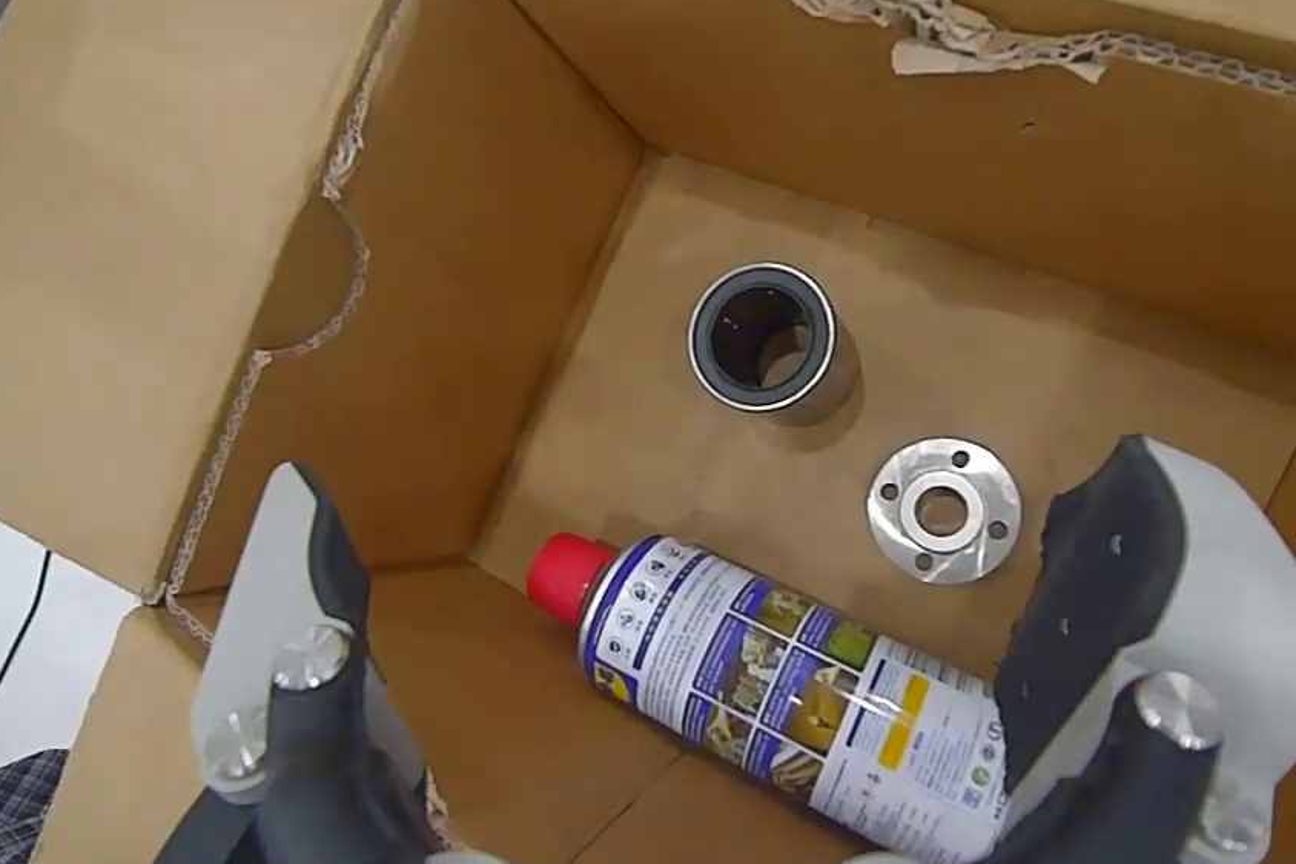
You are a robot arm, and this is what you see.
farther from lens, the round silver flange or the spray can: The round silver flange.
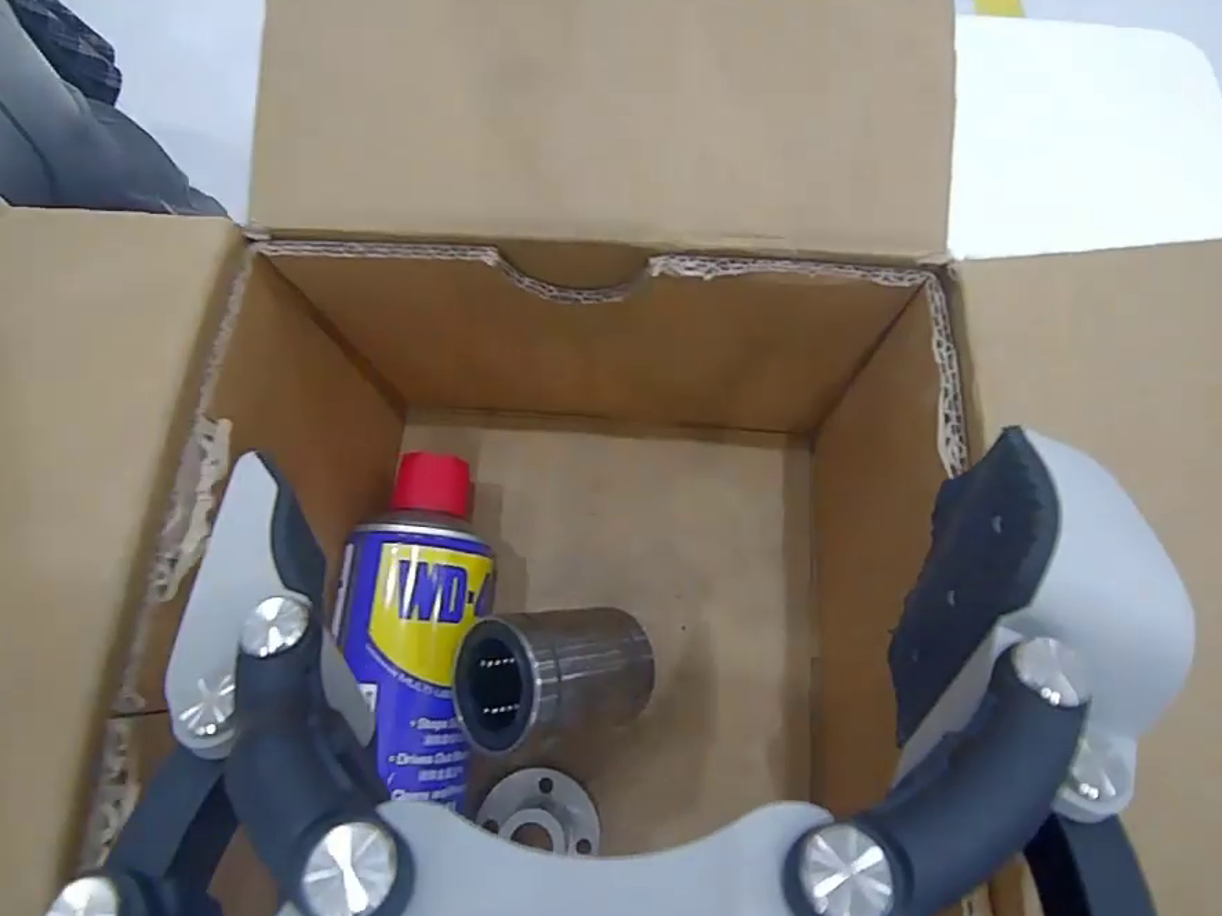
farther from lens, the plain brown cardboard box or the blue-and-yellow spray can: The blue-and-yellow spray can.
